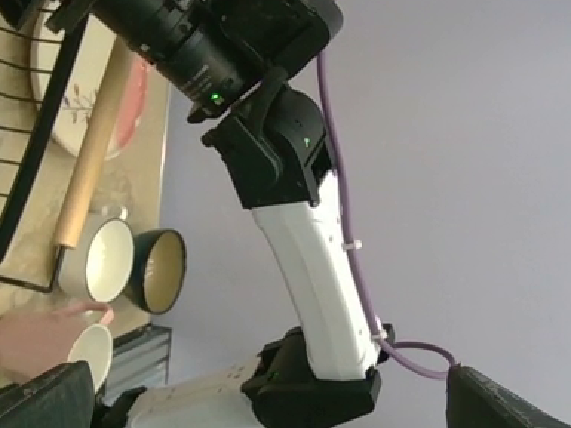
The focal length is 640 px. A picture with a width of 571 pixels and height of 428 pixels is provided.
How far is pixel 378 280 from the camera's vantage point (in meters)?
0.952

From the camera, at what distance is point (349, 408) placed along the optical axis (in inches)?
21.65

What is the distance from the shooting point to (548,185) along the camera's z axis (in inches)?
34.35

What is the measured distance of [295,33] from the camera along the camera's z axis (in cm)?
41.0

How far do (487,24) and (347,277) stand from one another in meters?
0.536

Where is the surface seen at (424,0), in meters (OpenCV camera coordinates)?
(0.196, -0.298, 0.918)

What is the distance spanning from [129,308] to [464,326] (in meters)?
0.494

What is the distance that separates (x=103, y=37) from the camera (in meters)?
0.783

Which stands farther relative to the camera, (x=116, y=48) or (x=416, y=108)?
(x=416, y=108)

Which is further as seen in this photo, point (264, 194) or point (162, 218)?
point (162, 218)

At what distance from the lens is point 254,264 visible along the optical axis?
39.89 inches

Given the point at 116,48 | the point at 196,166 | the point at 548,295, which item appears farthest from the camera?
the point at 196,166

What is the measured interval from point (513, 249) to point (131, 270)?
1.721 ft

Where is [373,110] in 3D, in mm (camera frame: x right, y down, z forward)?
(128, -150, 946)

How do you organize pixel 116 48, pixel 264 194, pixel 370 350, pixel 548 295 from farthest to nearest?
pixel 548 295
pixel 370 350
pixel 116 48
pixel 264 194

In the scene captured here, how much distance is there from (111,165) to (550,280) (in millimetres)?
618

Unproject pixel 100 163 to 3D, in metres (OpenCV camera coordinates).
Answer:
(-0.142, -0.038, 0.496)

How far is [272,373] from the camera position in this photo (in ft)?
1.936

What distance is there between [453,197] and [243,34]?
570 mm

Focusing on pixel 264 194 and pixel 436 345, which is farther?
pixel 436 345

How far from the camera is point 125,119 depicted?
32.63 inches

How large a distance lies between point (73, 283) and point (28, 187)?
0.282 meters

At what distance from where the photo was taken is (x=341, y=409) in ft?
1.820
